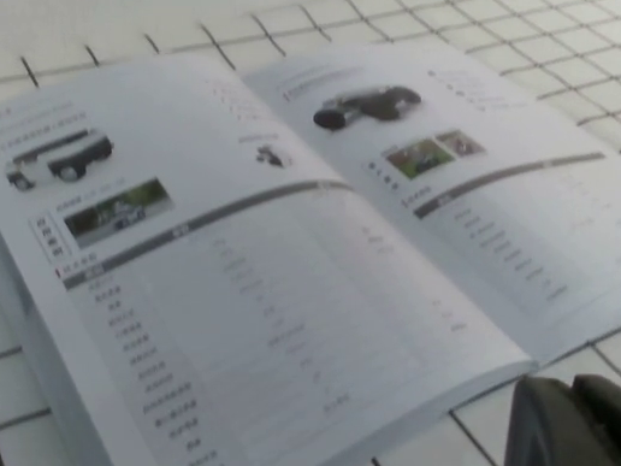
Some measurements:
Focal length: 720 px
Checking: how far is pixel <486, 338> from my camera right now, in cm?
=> 35.6 centimeters
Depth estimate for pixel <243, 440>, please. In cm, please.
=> 30.4 centimeters
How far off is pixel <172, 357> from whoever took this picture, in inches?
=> 13.0 inches
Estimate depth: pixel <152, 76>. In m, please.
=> 0.467 meters
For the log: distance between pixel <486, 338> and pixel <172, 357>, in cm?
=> 15.1 centimeters
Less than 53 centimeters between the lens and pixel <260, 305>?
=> Yes
